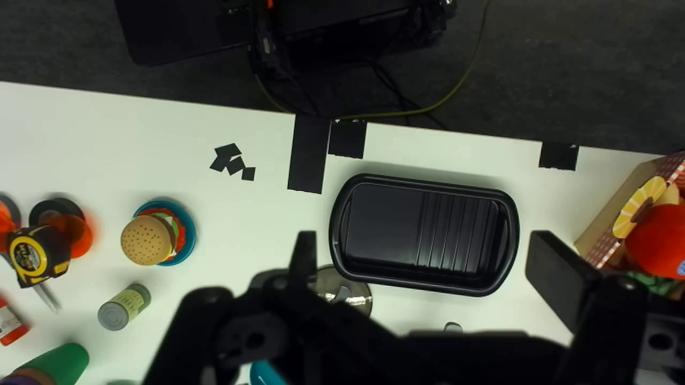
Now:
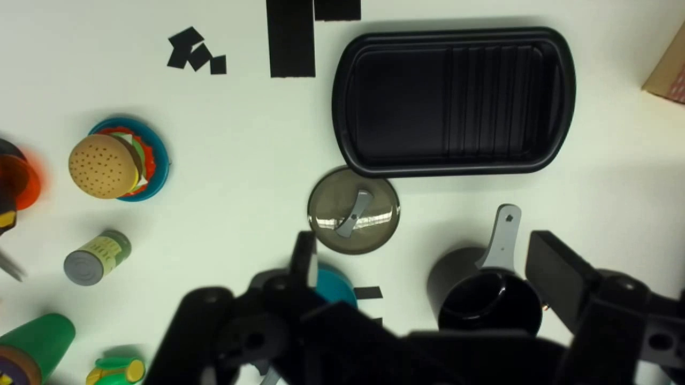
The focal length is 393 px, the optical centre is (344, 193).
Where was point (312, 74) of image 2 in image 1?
[319, 192]
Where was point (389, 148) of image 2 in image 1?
[370, 257]
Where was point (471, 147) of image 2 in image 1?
[435, 267]
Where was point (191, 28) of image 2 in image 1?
[233, 144]
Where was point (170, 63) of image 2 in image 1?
[212, 166]
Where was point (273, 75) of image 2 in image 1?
[289, 187]
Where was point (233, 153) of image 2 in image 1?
[247, 240]
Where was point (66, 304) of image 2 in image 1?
[86, 337]
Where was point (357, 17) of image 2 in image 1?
[360, 156]
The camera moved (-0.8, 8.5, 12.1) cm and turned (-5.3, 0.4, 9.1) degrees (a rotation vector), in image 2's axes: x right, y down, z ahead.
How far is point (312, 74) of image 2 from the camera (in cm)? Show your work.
Same point in image 1: (319, 192)
Lens distortion: small
Corrected for the turn = (319, 192) rotated by (5.3, -0.4, -9.1) degrees = (313, 160)
Shift in y = 160 - 74 = 86 px
Pixels from centre = 160 - 193 = -33 px
Depth = (focal length * move down - pixels from centre * move ahead) / shift = (393 * 8.5 - (-33) * 12.1) / 86 = (3340.5 - (-399.3)) / 86 = 3739.8 / 86 = 43.5 cm
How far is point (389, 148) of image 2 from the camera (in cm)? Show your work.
Same point in image 1: (370, 257)
Lens distortion: small
Corrected for the turn = (370, 257) rotated by (5.3, -0.4, -9.1) degrees = (374, 216)
Shift in y = 216 - 148 = 68 px
Pixels from centre = 216 - 193 = 23 px
Depth = (focal length * move down - pixels from centre * move ahead) / shift = (393 * 8.5 - 23 * 12.1) / 68 = (3340.5 - 278.3) / 68 = 3062.2 / 68 = 45.0 cm
